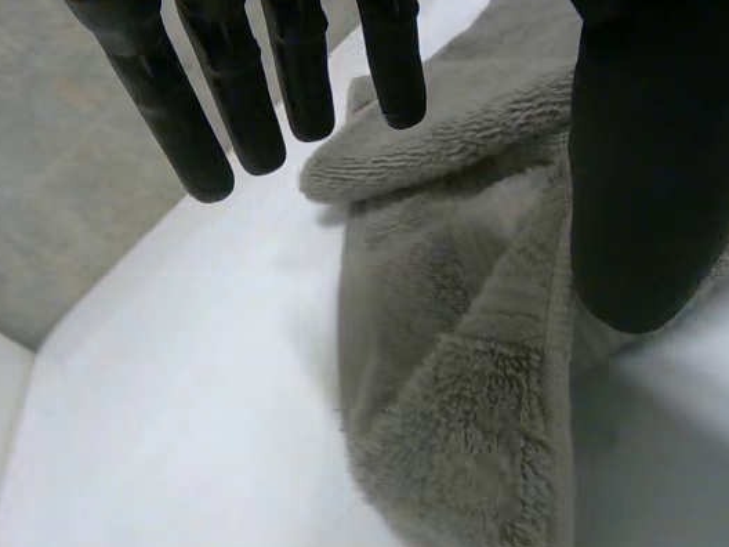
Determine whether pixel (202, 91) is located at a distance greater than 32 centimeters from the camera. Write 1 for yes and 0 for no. 1
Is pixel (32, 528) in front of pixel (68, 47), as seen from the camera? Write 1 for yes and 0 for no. 1
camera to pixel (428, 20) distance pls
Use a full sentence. The distance between the camera and pixel (428, 20) comes out to 53 centimeters.
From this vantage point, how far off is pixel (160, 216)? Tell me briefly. Pixel (160, 216) has a depth from the camera of 65 centimeters.
